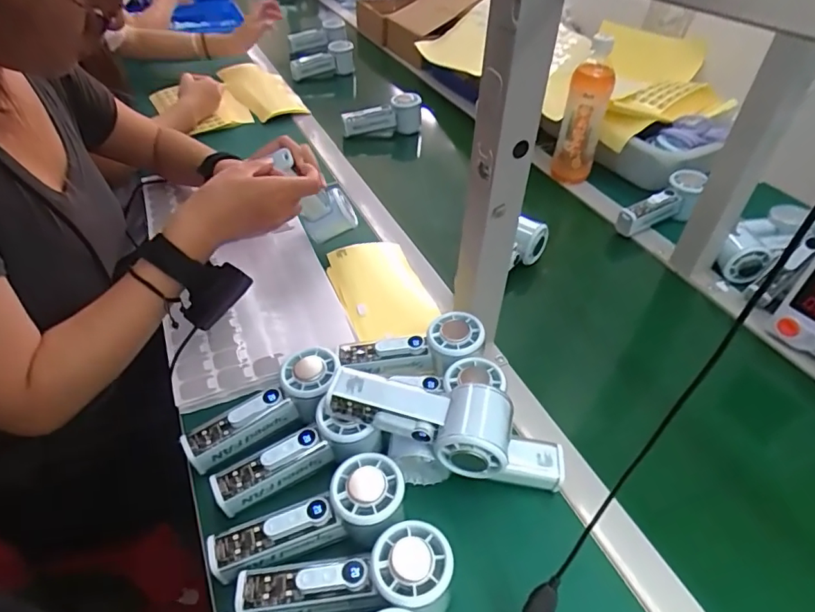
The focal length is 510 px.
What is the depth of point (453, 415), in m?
0.391
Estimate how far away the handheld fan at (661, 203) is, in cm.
75.7
